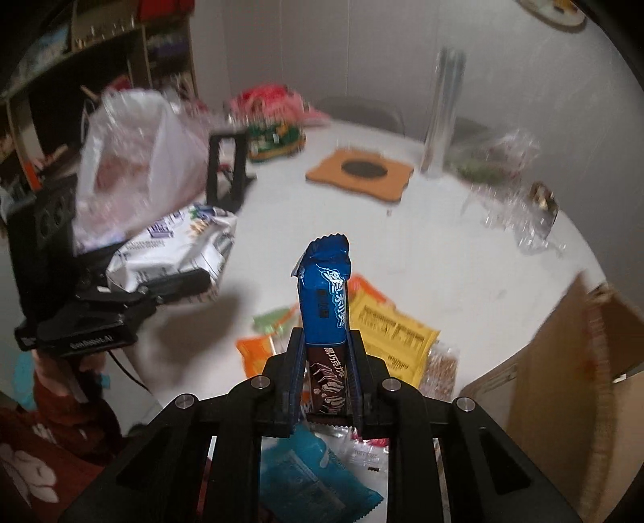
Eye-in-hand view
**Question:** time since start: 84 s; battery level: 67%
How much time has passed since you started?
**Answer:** 84 seconds have passed since the start.

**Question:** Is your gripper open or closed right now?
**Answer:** It is closed around a blue and brown packet.

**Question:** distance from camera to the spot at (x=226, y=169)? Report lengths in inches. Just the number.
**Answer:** 15

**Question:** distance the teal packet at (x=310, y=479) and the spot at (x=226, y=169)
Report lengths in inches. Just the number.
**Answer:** 18

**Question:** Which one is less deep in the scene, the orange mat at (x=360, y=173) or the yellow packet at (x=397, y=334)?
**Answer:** yellow packet

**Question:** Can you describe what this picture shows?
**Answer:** Black gripper jaws hold a blue and brown snack packet above a white table with colourful packets, while another black gripper on the left holds a white packet.

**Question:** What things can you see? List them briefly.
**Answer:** Snack packets, plastic bags, a table, a cardboard box, shelves, another gripper.

